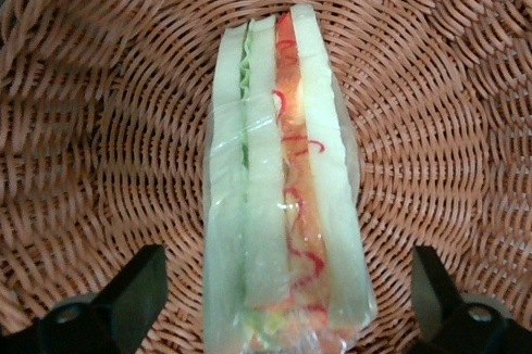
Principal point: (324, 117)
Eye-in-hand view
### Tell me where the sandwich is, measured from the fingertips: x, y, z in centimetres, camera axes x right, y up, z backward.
(-0.2, 3.2, 2.0)

